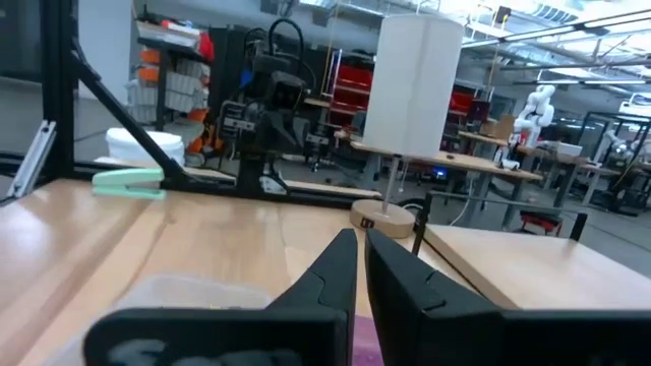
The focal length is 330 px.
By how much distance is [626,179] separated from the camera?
4.705 meters

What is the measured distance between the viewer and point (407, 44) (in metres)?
0.581

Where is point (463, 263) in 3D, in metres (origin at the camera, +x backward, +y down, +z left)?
(-0.267, 0.065, -0.111)

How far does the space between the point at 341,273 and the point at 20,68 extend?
213.01 inches

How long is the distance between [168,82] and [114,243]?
233.8cm

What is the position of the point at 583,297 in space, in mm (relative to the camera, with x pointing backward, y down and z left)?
(-245, 85, -193)

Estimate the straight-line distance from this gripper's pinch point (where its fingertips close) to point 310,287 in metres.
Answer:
0.045

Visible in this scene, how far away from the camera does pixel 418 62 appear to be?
1.881ft

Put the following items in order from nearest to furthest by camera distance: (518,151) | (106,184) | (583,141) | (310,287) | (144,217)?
(310,287), (144,217), (106,184), (518,151), (583,141)

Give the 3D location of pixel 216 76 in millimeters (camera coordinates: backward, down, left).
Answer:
(-3640, -1197, 1234)

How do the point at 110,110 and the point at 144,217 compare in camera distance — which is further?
the point at 110,110

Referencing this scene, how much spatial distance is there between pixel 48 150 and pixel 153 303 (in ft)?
1.447

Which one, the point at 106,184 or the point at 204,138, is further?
the point at 204,138

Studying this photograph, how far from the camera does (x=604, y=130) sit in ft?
15.183

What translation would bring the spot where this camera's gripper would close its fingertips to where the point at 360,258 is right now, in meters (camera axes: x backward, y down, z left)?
(-0.424, 0.102, -0.043)

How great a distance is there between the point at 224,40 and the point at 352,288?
4238mm

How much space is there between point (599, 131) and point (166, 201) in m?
5.978

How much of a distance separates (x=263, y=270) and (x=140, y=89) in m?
2.440

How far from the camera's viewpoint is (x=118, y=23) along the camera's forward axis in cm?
379.6

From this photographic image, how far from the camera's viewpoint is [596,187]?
495.0 cm

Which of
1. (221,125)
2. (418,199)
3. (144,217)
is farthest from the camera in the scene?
(418,199)

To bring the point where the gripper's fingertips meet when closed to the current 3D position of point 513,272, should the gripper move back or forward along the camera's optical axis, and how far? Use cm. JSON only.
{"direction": "forward", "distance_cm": 15.2}

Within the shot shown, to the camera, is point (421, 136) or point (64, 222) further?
point (421, 136)

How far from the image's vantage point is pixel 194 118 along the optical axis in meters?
2.921

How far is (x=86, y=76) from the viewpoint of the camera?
58.9cm

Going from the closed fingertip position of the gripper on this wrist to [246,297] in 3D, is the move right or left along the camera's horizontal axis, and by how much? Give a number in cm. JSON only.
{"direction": "left", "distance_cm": 9.7}

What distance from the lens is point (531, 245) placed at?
0.334 metres
